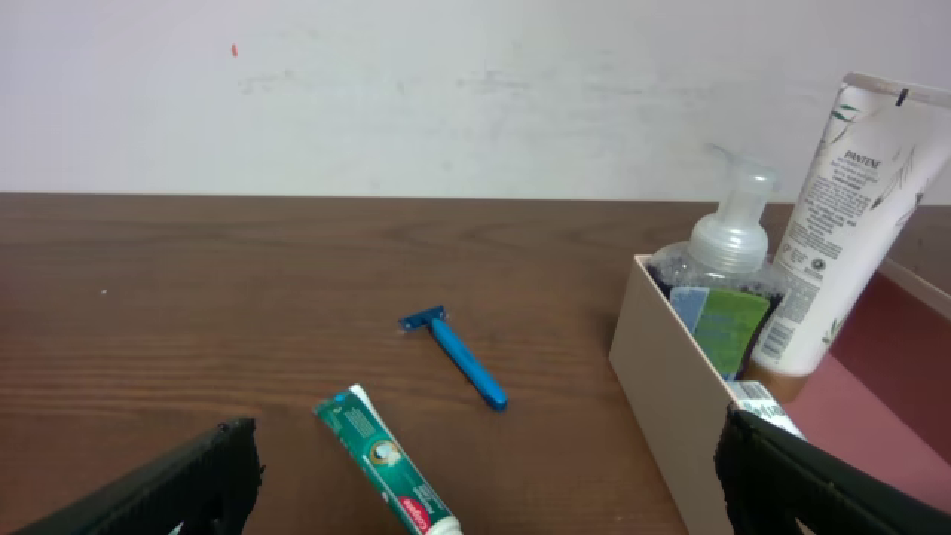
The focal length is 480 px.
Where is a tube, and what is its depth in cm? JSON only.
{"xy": [883, 150], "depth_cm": 25.4}
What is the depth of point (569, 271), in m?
0.482
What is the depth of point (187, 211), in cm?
55.6
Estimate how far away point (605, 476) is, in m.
0.284
